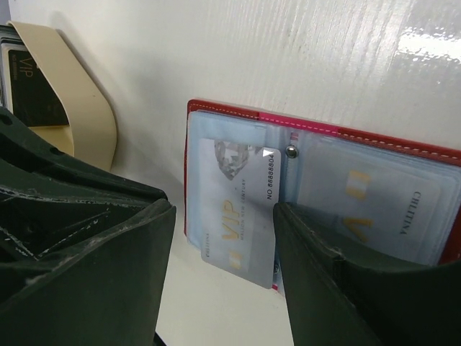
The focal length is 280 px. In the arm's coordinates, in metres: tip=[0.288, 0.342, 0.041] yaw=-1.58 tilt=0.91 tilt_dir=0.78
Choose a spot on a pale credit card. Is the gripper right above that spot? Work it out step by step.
Pale credit card: pixel (238, 194)
Where the gripper would land: (243, 200)
Error right in the image ≈ -0.004 m
Error up in the image ≈ 0.002 m
Image right, in the arm's axes = (cos(yaw), sin(yaw)) = (cos(-1.58), sin(-1.58)) = (-0.009, -1.000)
Image up, in the arm's axes = (-sin(yaw), cos(yaw)) = (1.000, -0.009)
Move = error right × image right + error up × image up = -0.004 × (-0.009, -1.000) + 0.002 × (1.000, -0.009) = (0.002, 0.004) m
Target = tip + move = (0.288, 0.342) + (0.002, 0.004) = (0.290, 0.346) m
Length of the move = √(0.002² + 0.004²) = 0.004 m
Lined up (within 0.02 m)? 0.004 < 0.02, so yes
